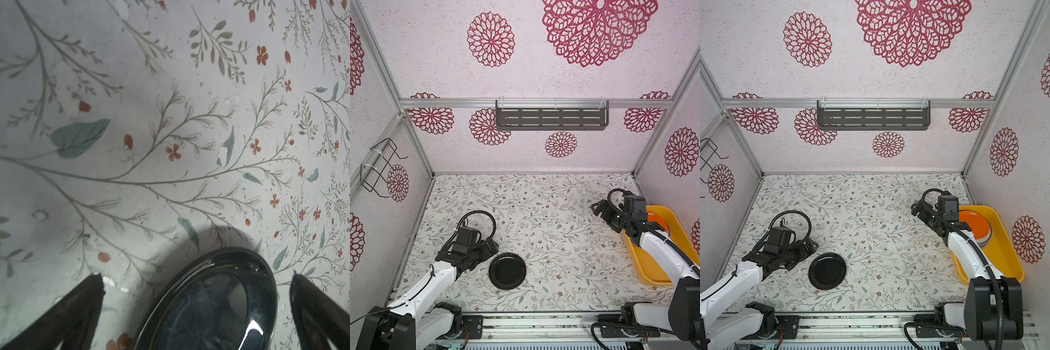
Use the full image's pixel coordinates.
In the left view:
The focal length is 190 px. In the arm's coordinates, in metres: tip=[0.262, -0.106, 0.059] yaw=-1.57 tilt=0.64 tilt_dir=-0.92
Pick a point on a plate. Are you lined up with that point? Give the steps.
Plate: at (211, 303)
Going straight down, the gripper lands at: (153, 241)
Gap right in the picture: about 0.046 m
Gap up in the picture: about -0.058 m
Picture right, in the arm's axes = (cos(yaw), sin(yaw)) = (cos(-1.57), sin(-1.57)) = (0.001, -1.000)
Picture up, in the arm's axes = (-sin(yaw), cos(yaw)) = (1.000, 0.001)
Move = gap right * picture right + gap up * picture up = 0.046 * (0.001, -1.000) + (-0.058) * (1.000, 0.001) = (-0.058, -0.046) m
New position = tip + move = (0.262, -0.106) + (-0.058, -0.046) = (0.204, -0.152) m
Length of the move = sqrt((-0.058)^2 + (-0.046)^2) = 0.074 m
Lined up (within 0.02 m)? 0.074 >= 0.02, so no
